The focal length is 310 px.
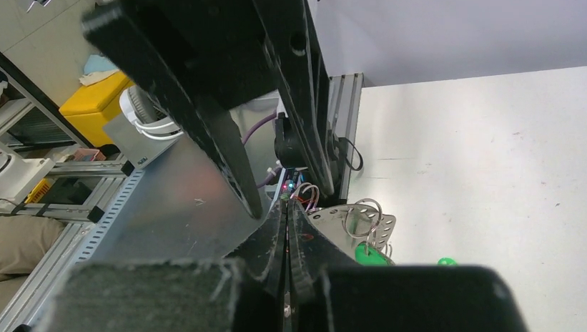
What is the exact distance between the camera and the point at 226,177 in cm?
16.8

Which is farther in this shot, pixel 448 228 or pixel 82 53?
pixel 82 53

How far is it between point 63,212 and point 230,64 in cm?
67.4

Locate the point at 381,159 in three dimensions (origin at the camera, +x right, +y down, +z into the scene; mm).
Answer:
(150, -11, 526)

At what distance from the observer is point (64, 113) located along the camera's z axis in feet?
6.923

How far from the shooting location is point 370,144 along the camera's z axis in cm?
55.6

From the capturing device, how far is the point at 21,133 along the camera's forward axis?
244.2 cm

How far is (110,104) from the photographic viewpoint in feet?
6.729

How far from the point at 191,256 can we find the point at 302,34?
1.492ft

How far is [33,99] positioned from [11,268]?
200.8 cm

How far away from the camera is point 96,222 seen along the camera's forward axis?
0.622m

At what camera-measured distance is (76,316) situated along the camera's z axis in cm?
2.9

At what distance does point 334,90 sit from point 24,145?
2.945 m

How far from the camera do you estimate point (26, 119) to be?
229.3 cm

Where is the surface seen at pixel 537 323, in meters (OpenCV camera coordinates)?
(0.257, 0.166, 0.323)

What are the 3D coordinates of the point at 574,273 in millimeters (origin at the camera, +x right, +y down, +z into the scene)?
(314, 120, 343)

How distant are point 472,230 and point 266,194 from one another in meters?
0.319

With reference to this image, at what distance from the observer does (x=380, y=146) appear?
54.5cm

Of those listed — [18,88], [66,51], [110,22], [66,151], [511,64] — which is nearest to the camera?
[110,22]

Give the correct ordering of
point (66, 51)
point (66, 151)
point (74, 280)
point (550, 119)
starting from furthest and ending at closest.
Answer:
point (66, 151), point (66, 51), point (550, 119), point (74, 280)

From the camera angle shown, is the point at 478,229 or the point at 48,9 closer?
the point at 478,229

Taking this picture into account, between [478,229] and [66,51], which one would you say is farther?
[66,51]

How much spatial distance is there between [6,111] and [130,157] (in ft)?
7.233
